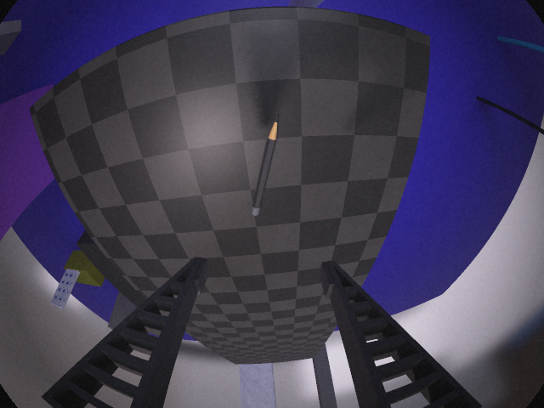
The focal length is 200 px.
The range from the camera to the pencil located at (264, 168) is 20.5 cm.
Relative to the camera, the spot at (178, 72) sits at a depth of 14.4 cm.
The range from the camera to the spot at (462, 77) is 83.6 cm.
